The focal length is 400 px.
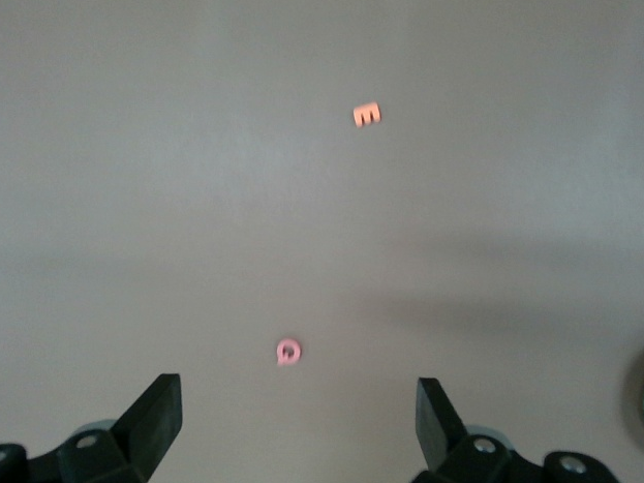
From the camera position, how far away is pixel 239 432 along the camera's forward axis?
583 millimetres

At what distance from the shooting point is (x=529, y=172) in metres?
0.500

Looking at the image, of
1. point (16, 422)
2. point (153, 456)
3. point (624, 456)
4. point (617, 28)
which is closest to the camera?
point (153, 456)

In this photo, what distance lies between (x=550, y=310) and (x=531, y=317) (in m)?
0.025

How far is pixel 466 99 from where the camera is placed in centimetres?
50.0

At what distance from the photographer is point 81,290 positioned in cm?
58.7

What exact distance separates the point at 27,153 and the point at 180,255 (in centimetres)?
26.7

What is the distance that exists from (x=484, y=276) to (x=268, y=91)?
0.372 m

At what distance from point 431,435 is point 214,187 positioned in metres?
0.477

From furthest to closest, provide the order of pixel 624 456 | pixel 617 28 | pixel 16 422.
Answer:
pixel 16 422, pixel 624 456, pixel 617 28

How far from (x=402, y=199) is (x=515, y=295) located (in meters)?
0.193

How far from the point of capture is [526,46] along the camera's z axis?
486 mm

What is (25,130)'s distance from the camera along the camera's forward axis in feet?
1.869

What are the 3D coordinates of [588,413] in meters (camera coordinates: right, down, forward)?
(0.355, 0.228, 0.523)

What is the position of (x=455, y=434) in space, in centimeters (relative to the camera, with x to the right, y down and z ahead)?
(3.8, 5.6, 11.4)

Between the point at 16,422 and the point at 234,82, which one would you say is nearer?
the point at 234,82

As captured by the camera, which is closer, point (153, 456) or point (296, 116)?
point (153, 456)

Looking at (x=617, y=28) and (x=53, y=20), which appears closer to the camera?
(x=617, y=28)

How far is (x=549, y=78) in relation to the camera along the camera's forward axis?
1.597 feet

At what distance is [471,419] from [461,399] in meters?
0.031

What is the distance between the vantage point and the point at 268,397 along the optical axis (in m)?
0.572

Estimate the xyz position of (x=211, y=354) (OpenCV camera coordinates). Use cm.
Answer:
(-15.9, 16.2, 57.4)

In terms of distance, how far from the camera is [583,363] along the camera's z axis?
51.7 cm
